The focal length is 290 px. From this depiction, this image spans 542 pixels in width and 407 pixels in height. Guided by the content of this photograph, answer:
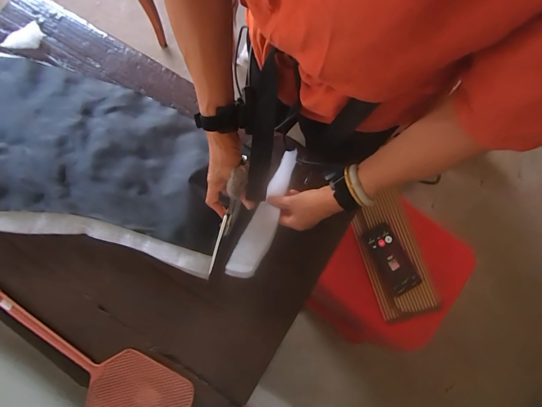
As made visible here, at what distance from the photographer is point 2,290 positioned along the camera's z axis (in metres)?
0.493

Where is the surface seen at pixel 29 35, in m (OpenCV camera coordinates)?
(-0.517, -0.361, 0.625)

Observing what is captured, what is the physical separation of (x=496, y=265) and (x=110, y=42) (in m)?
1.619

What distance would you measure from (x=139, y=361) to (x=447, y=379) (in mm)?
1165

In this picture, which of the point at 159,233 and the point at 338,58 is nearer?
the point at 338,58

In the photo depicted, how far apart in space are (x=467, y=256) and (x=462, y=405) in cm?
76.7

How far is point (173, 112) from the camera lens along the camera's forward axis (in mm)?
574

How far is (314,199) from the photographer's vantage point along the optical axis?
0.459 metres

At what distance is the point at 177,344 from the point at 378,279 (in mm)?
454

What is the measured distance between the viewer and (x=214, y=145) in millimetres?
429

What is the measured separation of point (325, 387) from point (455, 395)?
0.477 m

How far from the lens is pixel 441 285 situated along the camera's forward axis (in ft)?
2.238

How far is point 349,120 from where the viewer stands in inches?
14.97

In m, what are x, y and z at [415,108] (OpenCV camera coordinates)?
(0.186, -0.122, 0.373)

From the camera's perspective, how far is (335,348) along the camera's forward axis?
4.149 ft

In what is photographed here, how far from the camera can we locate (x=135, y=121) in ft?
1.856

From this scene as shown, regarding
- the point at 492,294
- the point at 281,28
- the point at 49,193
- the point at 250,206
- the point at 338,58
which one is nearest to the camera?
the point at 338,58

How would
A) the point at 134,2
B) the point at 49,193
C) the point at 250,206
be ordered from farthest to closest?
the point at 134,2
the point at 49,193
the point at 250,206

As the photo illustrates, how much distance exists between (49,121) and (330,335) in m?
1.252

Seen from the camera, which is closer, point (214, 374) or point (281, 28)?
point (281, 28)

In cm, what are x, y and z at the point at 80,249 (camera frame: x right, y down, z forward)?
(-33.7, 8.2, 51.7)

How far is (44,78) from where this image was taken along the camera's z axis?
57.7 cm

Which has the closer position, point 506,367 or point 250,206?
point 250,206
